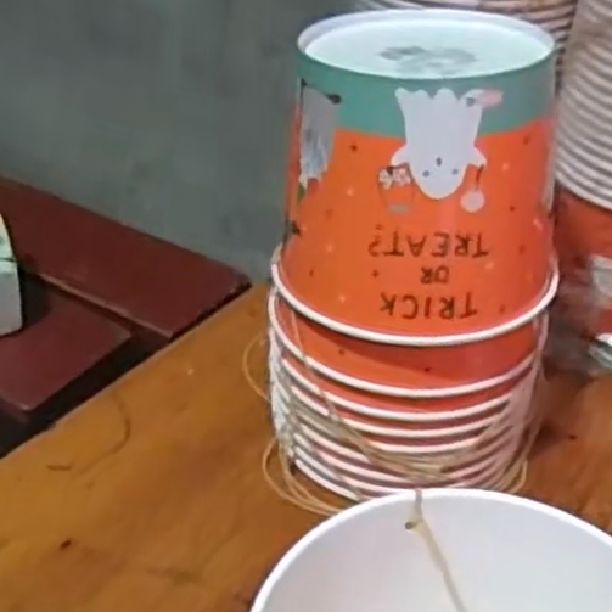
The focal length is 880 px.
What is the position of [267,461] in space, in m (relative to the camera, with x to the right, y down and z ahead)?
(-0.024, 0.096, 0.544)

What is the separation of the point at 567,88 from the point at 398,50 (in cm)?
16.3

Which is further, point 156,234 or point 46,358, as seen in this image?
point 156,234

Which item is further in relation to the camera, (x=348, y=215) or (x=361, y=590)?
(x=348, y=215)

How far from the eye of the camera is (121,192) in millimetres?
1305

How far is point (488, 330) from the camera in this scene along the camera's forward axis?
1.513ft

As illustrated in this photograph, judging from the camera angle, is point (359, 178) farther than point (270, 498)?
No

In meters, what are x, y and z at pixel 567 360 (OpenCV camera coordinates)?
(0.186, 0.039, 0.632)

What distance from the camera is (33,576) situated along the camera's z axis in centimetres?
47.7

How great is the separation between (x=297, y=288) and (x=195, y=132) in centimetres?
77.0

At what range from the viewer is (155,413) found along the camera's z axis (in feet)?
1.946

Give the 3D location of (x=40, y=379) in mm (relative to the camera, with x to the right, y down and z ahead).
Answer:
(-280, 77, 928)

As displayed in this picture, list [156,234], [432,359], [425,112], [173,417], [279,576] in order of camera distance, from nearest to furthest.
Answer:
[279,576] → [425,112] → [432,359] → [173,417] → [156,234]

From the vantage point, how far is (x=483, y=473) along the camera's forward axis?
52.7 cm

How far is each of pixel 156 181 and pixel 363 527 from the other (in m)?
0.978

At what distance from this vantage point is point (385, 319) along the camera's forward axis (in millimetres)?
454

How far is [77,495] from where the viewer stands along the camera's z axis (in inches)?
20.80

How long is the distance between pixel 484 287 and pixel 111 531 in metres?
0.251

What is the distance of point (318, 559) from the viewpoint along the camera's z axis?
336 millimetres

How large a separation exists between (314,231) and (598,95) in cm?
21.4

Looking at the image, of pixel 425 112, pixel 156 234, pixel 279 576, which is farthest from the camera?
pixel 156 234

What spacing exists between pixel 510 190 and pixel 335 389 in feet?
0.481

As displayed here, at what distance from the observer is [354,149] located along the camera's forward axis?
1.400 feet
